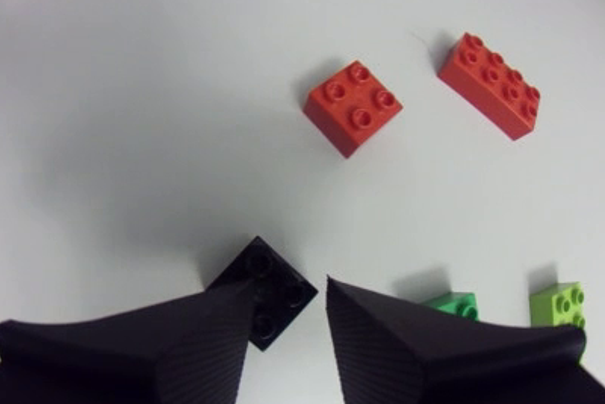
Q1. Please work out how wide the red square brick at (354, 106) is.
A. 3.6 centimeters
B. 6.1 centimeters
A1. A

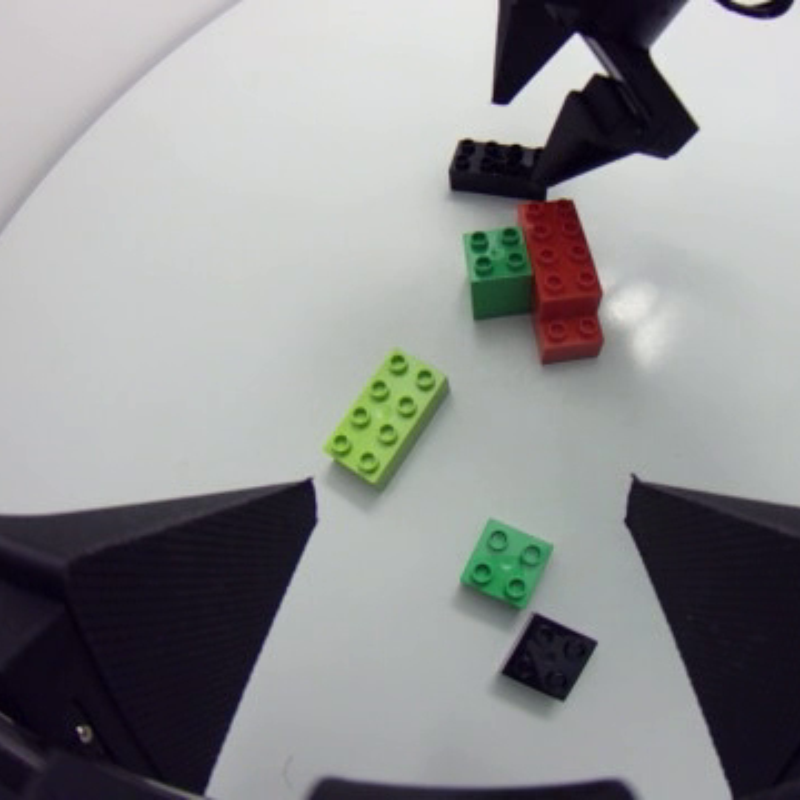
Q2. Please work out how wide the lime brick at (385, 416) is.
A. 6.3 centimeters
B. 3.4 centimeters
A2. B

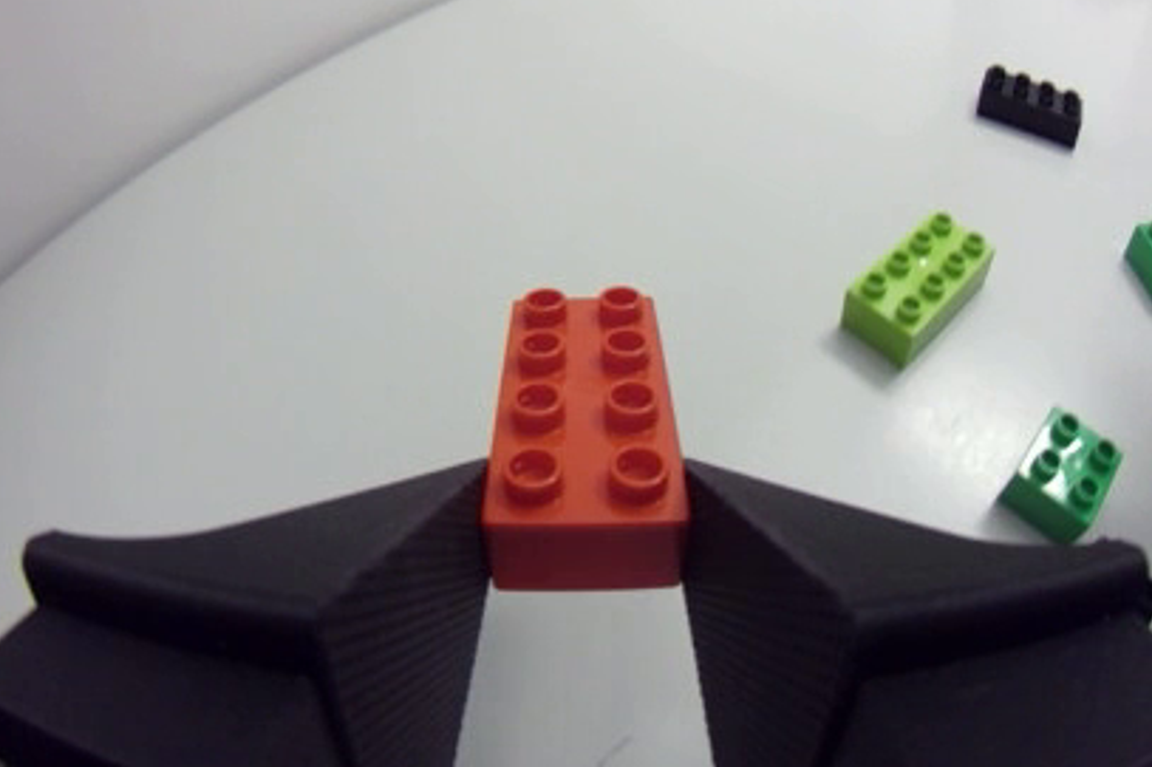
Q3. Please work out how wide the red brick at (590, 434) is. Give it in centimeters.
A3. 3.1 centimeters.

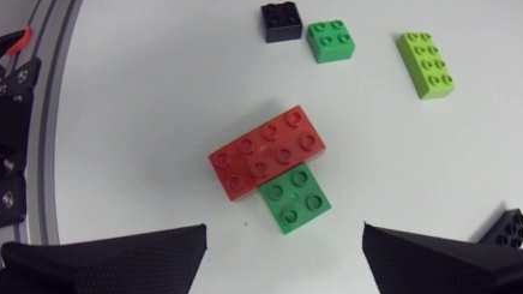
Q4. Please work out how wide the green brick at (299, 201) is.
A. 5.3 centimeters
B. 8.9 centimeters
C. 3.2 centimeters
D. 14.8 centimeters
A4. C

